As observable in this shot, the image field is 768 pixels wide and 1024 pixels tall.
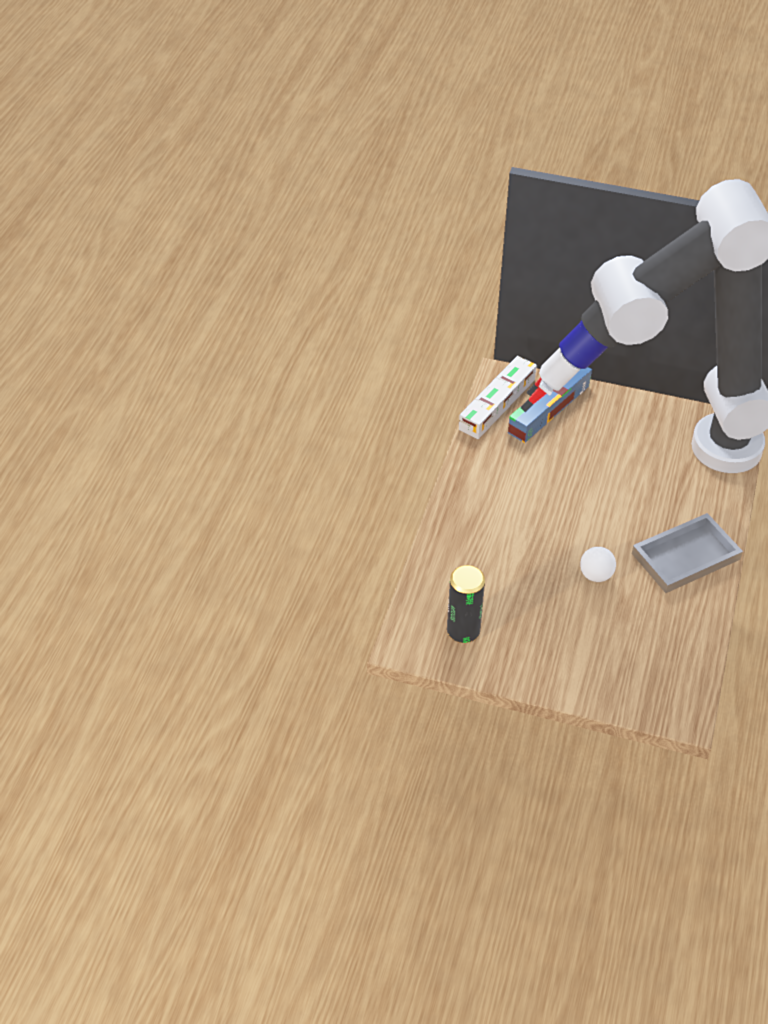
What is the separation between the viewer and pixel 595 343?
2.21 meters

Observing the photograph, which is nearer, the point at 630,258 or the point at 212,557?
the point at 630,258

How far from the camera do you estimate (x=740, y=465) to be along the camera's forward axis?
7.993 feet

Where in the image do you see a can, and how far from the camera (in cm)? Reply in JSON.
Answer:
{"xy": [465, 604], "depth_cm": 213.0}

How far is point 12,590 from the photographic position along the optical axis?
10.846 ft

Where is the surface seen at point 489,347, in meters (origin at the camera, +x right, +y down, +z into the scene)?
(0.289, -0.451, 3.880)

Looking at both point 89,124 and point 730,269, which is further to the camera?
point 89,124

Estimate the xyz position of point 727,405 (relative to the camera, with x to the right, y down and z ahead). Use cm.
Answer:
(57.2, -17.7, 235.5)

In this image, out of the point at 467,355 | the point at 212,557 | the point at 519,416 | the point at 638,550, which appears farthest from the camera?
the point at 467,355

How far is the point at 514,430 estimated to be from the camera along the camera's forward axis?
8.193 ft

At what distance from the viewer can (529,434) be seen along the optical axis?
2.49 m

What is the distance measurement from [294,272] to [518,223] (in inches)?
62.01

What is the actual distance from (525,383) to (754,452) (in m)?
0.43

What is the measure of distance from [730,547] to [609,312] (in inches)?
18.19

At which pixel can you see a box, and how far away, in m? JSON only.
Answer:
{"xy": [497, 397], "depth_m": 2.522}

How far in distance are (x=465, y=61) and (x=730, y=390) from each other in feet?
9.39

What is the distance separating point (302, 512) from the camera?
11.396 feet

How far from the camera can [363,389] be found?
376.6 centimetres

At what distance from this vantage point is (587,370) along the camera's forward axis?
256.3cm
